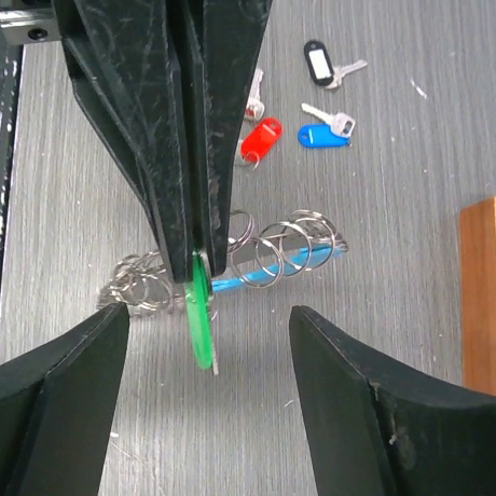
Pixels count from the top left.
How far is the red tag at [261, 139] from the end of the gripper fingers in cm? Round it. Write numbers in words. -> twenty-seven centimetres
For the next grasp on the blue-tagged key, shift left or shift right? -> right
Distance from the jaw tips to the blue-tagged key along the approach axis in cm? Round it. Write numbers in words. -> twenty-six centimetres
